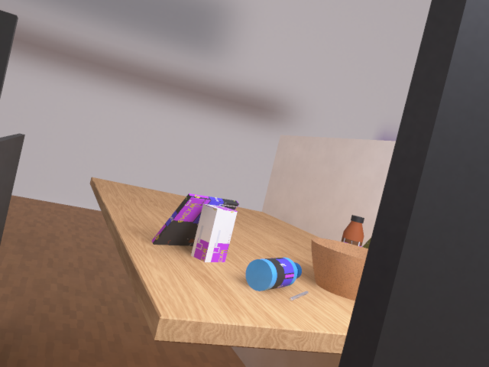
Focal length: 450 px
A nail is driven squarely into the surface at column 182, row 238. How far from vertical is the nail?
57 deg
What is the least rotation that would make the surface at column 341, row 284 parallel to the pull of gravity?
22 deg
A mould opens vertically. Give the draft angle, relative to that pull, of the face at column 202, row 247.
0 deg
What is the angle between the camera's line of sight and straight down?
88 deg
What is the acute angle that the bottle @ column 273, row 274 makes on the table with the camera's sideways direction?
56 deg
